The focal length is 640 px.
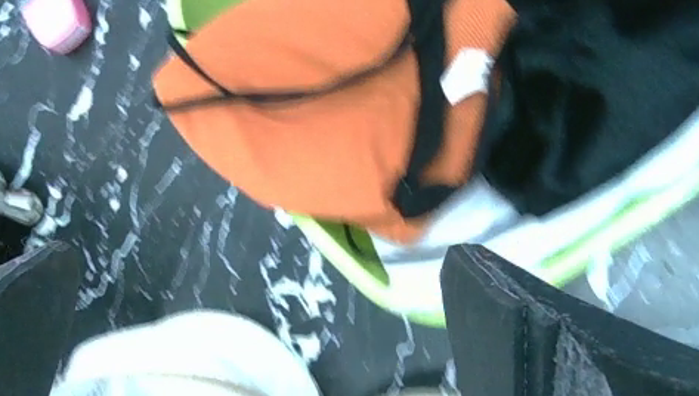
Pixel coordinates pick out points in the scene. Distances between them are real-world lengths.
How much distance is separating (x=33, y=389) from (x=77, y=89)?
398 millimetres

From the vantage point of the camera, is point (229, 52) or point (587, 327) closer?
point (587, 327)

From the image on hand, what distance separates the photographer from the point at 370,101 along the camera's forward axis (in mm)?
310

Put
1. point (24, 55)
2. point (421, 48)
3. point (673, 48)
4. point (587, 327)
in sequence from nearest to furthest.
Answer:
1. point (587, 327)
2. point (673, 48)
3. point (421, 48)
4. point (24, 55)

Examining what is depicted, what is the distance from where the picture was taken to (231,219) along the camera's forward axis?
41.6 centimetres

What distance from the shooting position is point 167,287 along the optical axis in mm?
424

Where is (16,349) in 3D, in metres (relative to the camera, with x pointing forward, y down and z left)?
(0.109, 0.027, 0.059)

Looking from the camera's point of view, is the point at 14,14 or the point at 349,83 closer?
the point at 349,83

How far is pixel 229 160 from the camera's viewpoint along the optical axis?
1.026ft

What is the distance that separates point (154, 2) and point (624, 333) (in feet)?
1.43

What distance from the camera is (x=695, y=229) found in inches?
13.26

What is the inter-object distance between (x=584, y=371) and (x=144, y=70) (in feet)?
1.39

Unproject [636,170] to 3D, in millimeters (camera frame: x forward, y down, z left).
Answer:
(266, -11, -114)

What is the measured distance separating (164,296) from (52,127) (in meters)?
0.16

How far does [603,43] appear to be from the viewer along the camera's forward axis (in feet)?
0.87

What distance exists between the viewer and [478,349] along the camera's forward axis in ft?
0.41

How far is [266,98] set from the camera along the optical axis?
30.9 centimetres

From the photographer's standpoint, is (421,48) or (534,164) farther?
(421,48)

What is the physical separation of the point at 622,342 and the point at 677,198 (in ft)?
0.67

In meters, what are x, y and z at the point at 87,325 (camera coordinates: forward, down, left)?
(0.441, 0.090, 0.186)

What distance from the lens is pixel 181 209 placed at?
42.8 cm

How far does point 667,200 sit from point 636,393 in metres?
0.22

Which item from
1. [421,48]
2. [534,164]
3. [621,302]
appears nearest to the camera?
[534,164]
